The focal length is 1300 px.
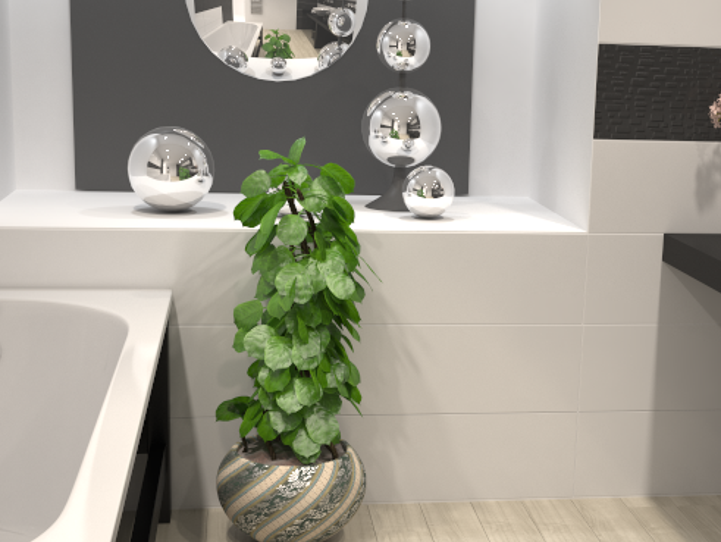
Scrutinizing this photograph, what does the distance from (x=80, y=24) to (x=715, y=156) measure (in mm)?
2129

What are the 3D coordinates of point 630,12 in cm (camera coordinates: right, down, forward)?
(79, -75, 377)

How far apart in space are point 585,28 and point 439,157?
2.87 ft

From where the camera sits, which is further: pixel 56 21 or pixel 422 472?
pixel 56 21

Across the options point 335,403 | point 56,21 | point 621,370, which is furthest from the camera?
point 56,21

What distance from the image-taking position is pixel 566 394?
3.97 metres

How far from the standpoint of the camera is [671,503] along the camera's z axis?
401cm

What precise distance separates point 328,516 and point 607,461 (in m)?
1.01

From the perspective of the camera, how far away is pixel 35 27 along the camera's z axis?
14.6ft

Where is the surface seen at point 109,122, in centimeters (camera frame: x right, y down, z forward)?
(-85, -50, 451)

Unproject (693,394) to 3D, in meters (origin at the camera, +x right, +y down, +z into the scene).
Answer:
(1.05, 0.39, 4.01)

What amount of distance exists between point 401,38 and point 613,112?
2.45 feet

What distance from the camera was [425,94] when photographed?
4586mm

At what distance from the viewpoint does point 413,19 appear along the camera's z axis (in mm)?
4535

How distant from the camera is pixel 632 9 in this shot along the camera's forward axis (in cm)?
377

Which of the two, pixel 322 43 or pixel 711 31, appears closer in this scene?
pixel 711 31

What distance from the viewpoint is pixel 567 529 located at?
3.78 m

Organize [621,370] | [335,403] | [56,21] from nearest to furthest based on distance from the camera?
[335,403] → [621,370] → [56,21]

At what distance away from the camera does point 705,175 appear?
12.7 ft

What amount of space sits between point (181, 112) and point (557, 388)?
1.61m

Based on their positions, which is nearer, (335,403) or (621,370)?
(335,403)

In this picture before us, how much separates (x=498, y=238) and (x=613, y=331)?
466mm

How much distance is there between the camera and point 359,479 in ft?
11.8
